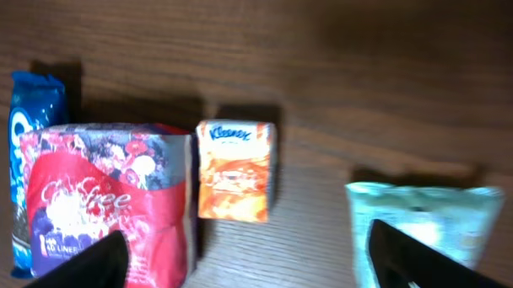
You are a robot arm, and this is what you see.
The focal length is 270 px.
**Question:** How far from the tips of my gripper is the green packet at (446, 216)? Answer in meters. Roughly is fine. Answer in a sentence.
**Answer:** The green packet at (446, 216) is located 0.16 meters from the end effector's fingertips.

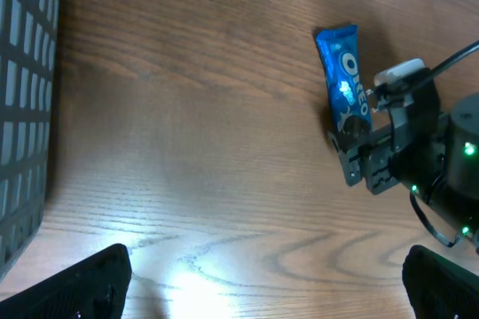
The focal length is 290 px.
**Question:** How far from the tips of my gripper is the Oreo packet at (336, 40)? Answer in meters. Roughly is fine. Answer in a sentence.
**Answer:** The Oreo packet at (336, 40) is located 0.35 meters from the end effector's fingertips.

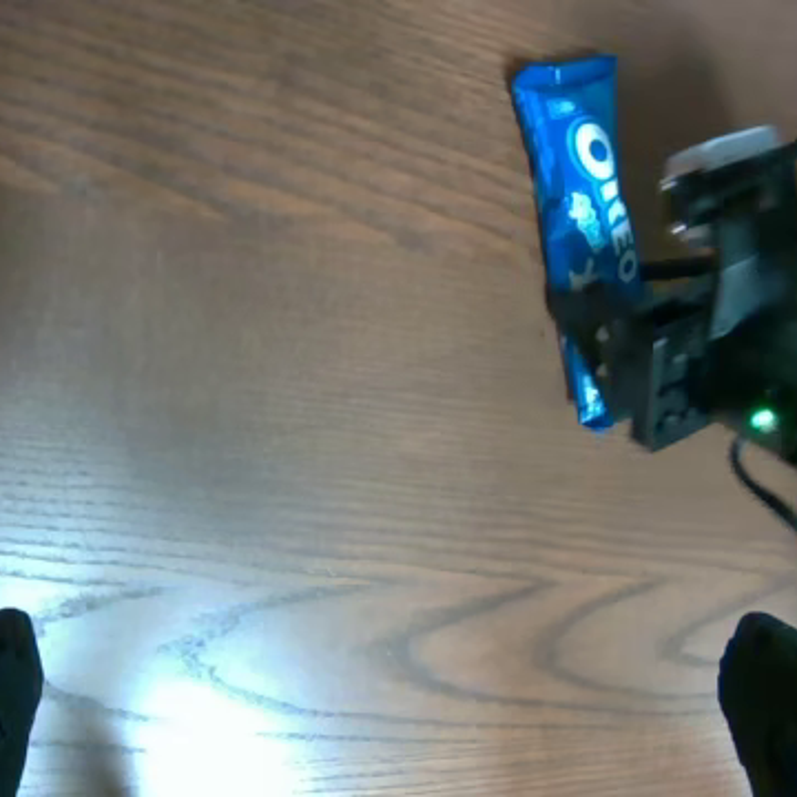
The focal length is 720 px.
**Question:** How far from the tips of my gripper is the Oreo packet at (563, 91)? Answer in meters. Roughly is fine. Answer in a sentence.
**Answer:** The Oreo packet at (563, 91) is located 0.36 meters from the end effector's fingertips.

